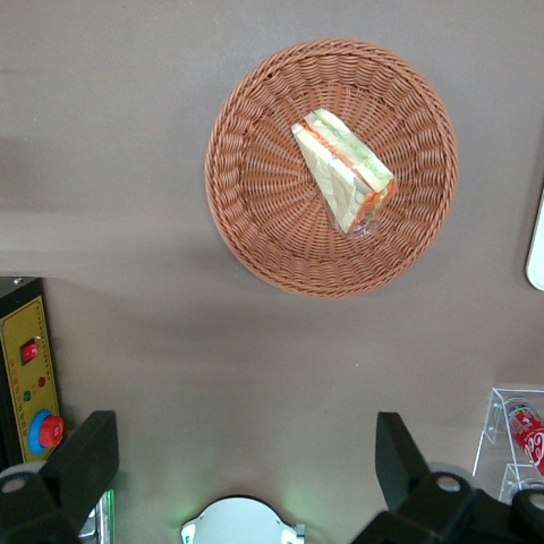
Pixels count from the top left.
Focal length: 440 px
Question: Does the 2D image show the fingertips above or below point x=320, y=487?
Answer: above

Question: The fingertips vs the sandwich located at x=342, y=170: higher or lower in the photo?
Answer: lower

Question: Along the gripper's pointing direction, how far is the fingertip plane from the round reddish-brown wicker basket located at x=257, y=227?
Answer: 41.8 centimetres

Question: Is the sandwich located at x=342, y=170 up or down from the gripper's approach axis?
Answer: up

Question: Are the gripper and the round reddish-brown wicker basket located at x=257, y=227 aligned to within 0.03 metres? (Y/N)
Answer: N

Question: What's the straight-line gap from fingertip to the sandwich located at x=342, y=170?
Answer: 33.9 centimetres

